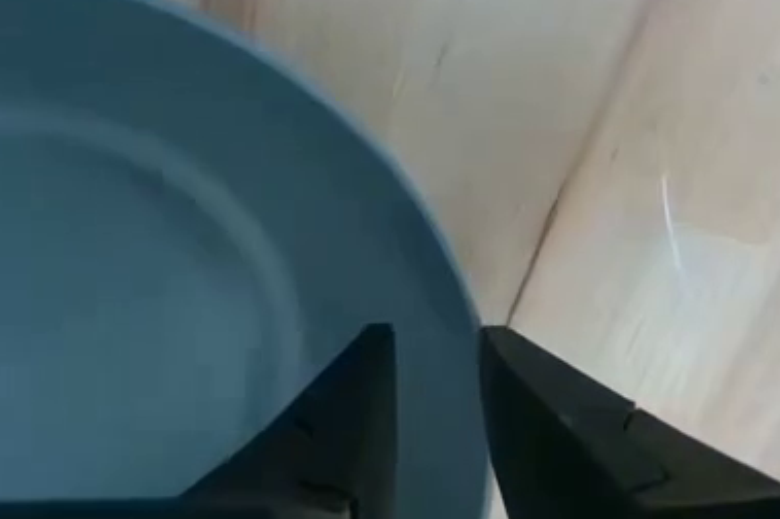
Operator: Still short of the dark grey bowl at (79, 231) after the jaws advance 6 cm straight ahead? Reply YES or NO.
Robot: NO
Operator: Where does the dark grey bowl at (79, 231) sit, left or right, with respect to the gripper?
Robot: Left
